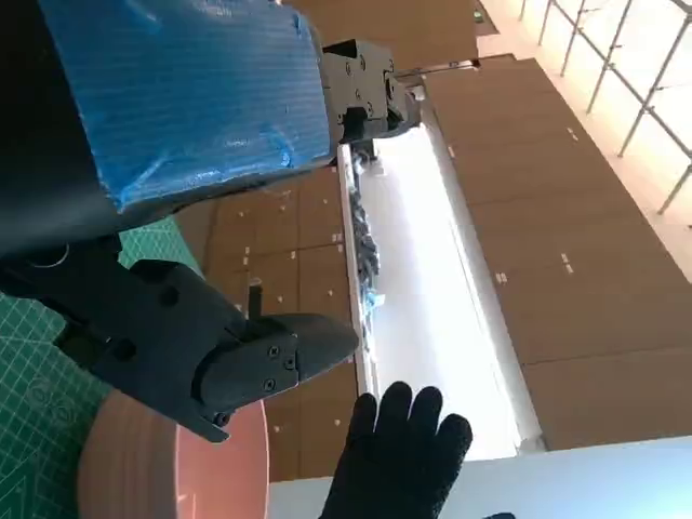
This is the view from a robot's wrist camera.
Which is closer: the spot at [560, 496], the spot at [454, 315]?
The spot at [560, 496]
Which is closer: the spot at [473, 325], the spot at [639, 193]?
The spot at [473, 325]
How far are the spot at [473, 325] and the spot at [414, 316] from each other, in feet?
Approx. 1.0 feet
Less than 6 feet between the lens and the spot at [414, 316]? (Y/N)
N
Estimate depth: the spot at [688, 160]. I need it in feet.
Approx. 8.5 feet
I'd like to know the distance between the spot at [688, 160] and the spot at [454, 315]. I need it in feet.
Approx. 5.9 feet
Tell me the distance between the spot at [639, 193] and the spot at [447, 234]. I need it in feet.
Approx. 4.0 feet
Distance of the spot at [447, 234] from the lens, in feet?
Approx. 8.7 feet
